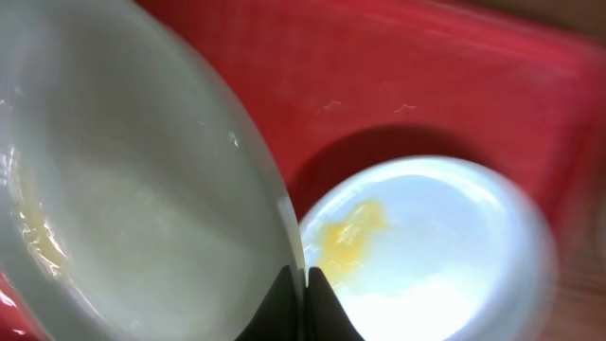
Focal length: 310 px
the spot at pixel (x=92, y=291)-the spot at pixel (x=465, y=147) closer to camera ... The spot at pixel (x=92, y=291).
the spot at pixel (x=507, y=225) depth estimate ... 23.3 cm.
the spot at pixel (x=329, y=78) → the spot at pixel (x=92, y=291) length ... 17.9 cm.
